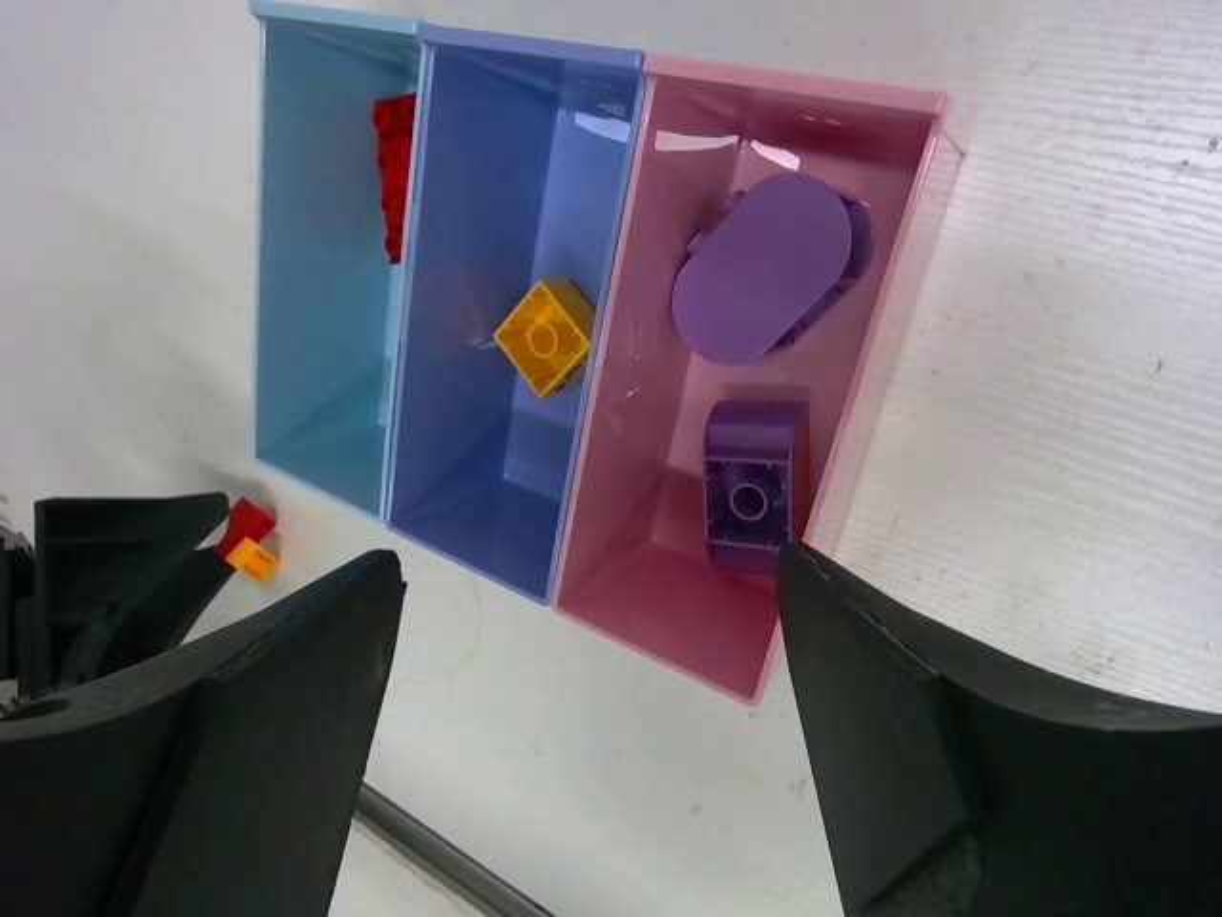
which one is more distant the pink bin located at <722, 128> or the yellow-orange lego located at <545, 333>
yellow-orange lego
is the purple lego located at <753, 438> over 0.81 in wide
yes
wondering how long the purple lego located at <753, 438> is
Give it in inches. Leave out the unit.
2.3
Give the 3D distance separating the yellow-orange lego located at <545, 333> and the periwinkle bin located at <524, 119>. Give it in inches. Leave out the unit.
3.0
